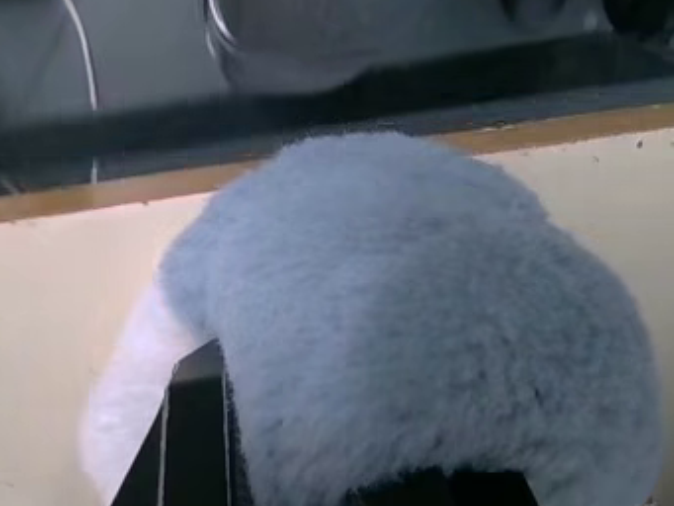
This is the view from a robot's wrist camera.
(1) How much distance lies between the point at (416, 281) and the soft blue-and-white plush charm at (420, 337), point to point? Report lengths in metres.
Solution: Somewhere around 0.005 m.
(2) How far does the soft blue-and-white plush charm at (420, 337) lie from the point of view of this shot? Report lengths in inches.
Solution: The camera is 2.7 in from the soft blue-and-white plush charm at (420, 337).
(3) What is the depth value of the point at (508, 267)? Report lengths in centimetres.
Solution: Roughly 7.6 cm from the viewpoint.
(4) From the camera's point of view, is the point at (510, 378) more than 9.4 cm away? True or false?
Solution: False
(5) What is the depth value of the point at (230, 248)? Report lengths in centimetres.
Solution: About 8.0 cm from the camera.
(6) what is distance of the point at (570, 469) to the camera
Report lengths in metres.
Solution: It's 0.073 m away.
